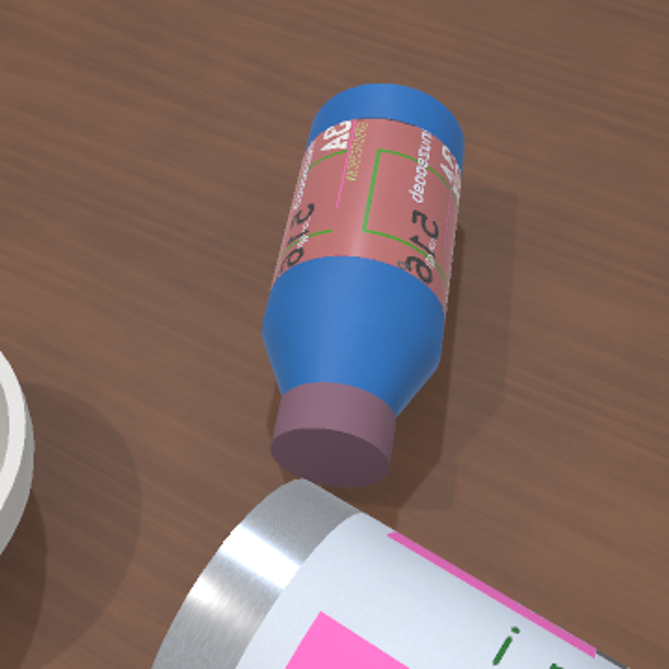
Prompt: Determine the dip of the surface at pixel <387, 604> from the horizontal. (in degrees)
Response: 16

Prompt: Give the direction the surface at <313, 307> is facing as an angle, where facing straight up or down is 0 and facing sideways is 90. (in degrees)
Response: 35

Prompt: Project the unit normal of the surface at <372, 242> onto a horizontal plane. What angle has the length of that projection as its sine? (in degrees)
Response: 9

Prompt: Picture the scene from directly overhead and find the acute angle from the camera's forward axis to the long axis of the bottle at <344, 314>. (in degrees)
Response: 11

